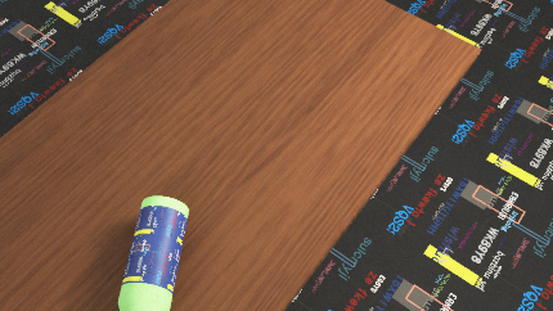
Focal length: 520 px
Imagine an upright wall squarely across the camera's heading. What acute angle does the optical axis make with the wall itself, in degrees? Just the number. 33
